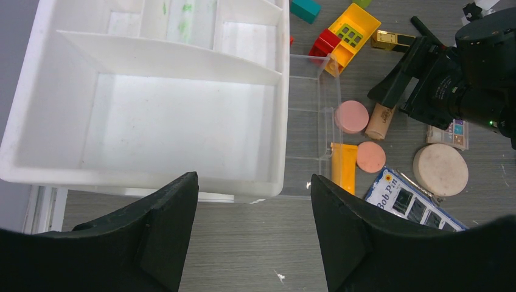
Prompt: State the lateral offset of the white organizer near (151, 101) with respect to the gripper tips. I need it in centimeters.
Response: Left by 8.6 centimeters.

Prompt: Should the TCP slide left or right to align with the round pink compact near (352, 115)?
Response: Right.

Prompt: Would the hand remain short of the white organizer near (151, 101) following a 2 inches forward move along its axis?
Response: Yes.

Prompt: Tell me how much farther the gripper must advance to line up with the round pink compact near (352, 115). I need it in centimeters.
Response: 24.3 centimeters.

